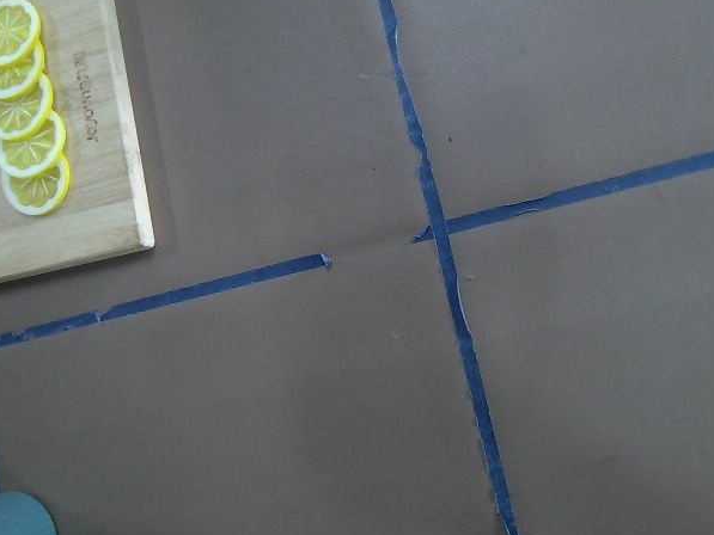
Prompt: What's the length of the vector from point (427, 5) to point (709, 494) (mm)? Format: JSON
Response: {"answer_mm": 367}

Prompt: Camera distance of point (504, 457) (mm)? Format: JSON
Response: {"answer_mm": 366}

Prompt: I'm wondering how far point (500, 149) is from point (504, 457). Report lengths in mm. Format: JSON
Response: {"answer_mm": 205}

